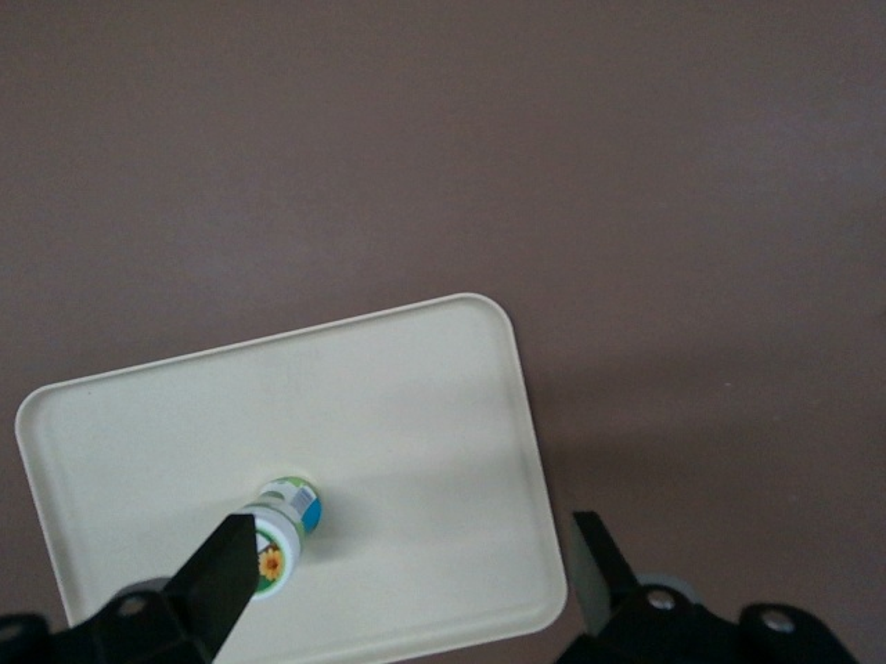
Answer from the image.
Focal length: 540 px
(1) Quick check: fingertips to the tray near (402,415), along the approach axis, how far?
1) 7 in 2) 4 in 3) 10 in 4) 15 in
Solution: 3)
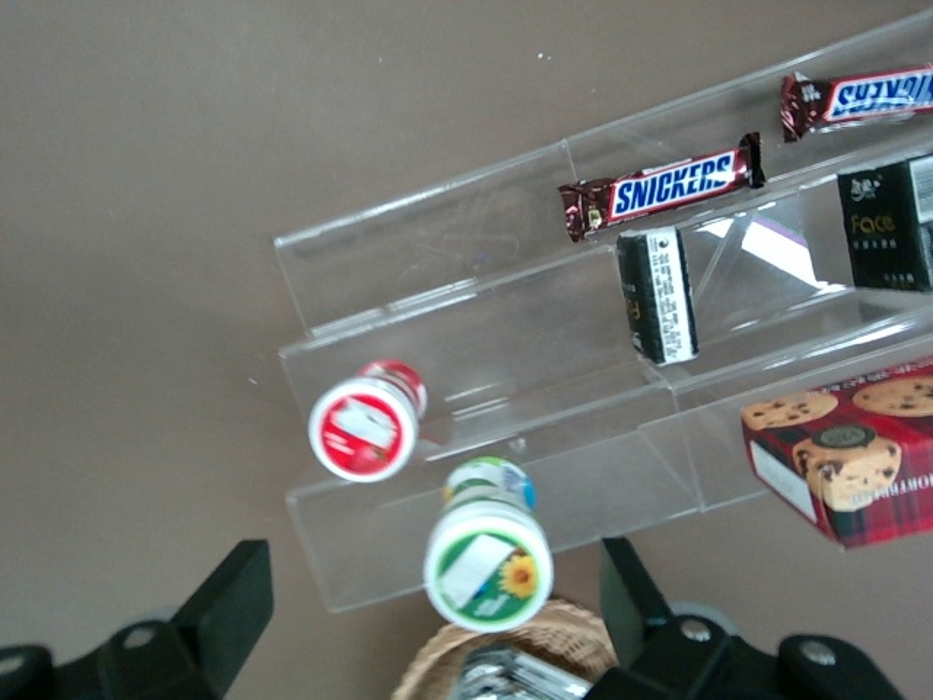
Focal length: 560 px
(2) Quick check: fingertips to the green gum near (489,560), along the approach axis, how far?
1) 3 in 2) 6 in
Solution: 1)
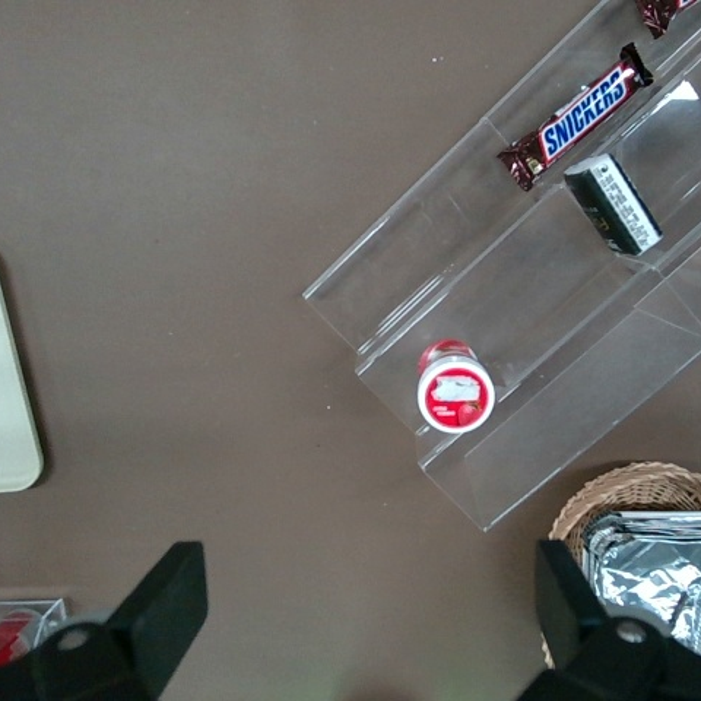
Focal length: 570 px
(3) Quick check: fingertips to the red-lidded canister, along the approach axis, how far?
1) 5 in 2) 2 in 3) 1 in 4) 10 in
Solution: 4)
